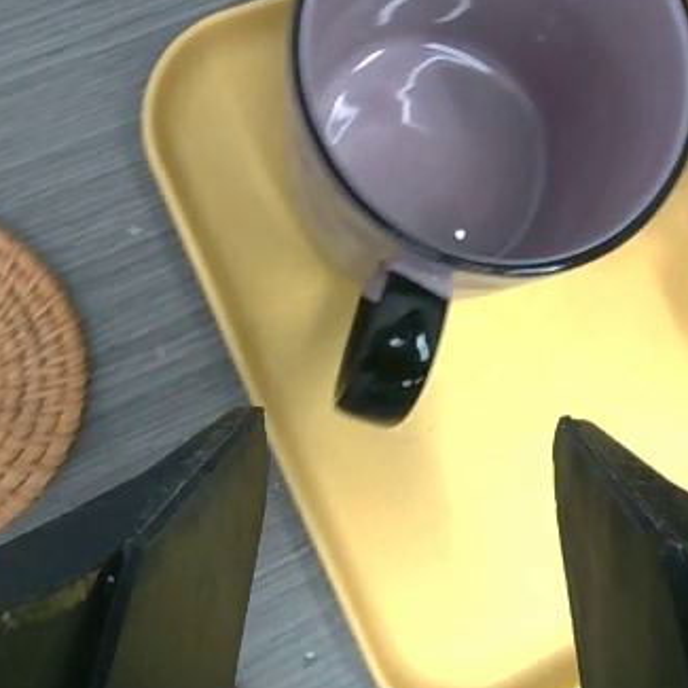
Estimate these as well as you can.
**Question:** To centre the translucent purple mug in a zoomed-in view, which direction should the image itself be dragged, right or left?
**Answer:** left

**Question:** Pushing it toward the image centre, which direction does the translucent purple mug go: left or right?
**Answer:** left

